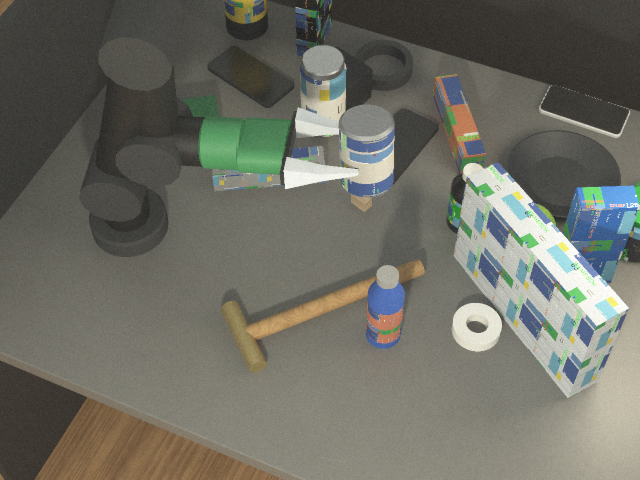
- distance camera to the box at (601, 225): 4.8ft
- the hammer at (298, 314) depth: 5.0ft
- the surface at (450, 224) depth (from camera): 5.3ft
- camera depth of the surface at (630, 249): 5.1ft
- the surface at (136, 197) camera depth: 4.9ft
